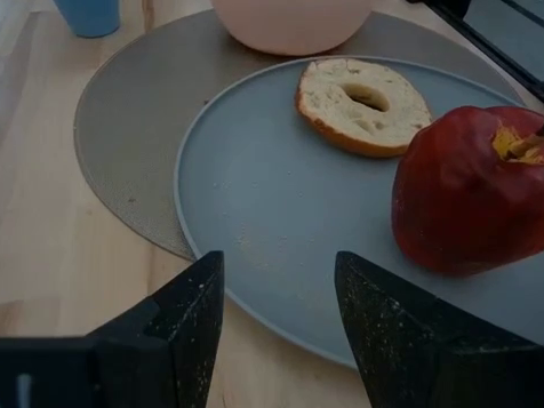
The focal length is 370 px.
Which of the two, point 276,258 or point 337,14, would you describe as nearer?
point 276,258

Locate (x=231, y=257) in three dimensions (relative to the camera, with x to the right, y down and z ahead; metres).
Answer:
(-0.023, 0.030, 0.206)

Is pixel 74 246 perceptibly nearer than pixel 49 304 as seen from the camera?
No

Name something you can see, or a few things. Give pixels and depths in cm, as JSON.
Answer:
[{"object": "apple", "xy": [485, 192], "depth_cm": 15.1}, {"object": "plate", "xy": [319, 204], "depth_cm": 23.9}]

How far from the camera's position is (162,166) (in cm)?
26.2

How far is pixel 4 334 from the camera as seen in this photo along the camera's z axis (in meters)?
0.182

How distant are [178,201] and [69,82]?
20.7 cm

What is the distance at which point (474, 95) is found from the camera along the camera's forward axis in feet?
1.001

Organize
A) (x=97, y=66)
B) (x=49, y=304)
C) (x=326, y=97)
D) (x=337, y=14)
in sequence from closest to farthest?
(x=49, y=304)
(x=326, y=97)
(x=337, y=14)
(x=97, y=66)

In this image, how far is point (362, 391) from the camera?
0.567 ft

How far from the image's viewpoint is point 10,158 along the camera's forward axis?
265mm

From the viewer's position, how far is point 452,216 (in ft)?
0.532

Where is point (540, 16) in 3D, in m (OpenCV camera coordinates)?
(1.741, -1.221, 2.493)

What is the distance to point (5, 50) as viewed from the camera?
0.368 meters

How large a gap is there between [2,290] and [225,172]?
0.487 ft

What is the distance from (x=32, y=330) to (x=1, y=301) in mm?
29

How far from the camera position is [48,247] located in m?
0.216

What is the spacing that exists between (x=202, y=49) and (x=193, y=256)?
24.5cm
